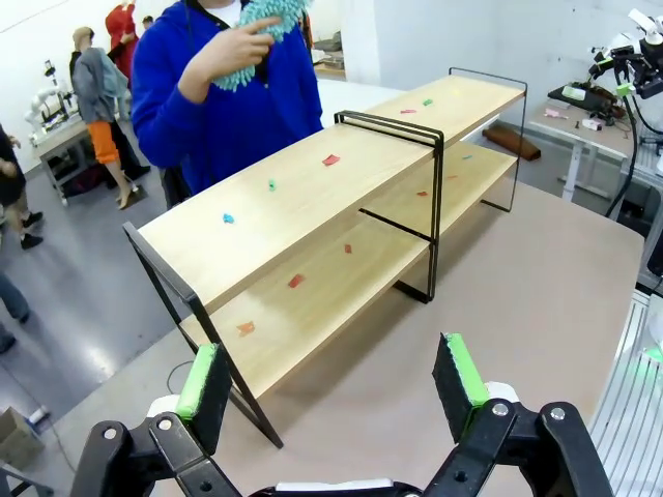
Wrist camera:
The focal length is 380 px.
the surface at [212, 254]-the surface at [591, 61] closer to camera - The surface at [212, 254]
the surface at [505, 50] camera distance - 288.0 cm
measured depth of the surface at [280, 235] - 39.9 cm
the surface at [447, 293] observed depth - 75.6 cm
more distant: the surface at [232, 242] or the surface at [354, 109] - The surface at [354, 109]
